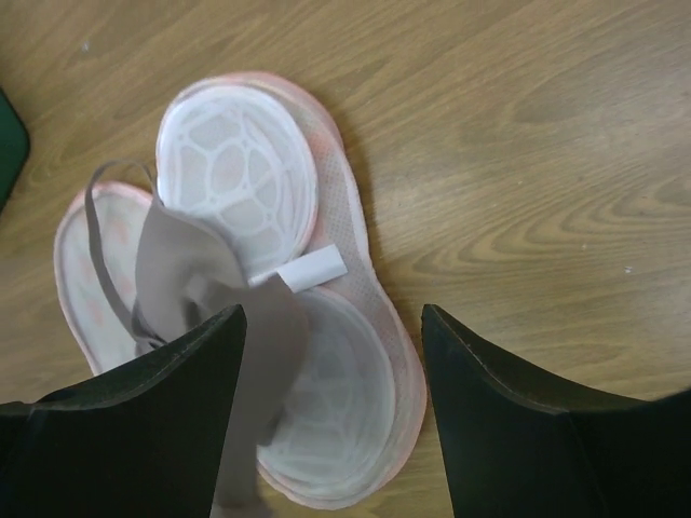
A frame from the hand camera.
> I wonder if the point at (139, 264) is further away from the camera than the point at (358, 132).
yes
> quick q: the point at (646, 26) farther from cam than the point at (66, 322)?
no
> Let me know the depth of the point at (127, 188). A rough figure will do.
about 380 millimeters
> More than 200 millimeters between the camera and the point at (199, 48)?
yes
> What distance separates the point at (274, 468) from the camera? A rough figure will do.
about 319 millimeters
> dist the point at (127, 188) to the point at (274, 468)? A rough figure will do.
about 272 millimeters
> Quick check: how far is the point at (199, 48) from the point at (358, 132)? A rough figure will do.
about 161 millimeters
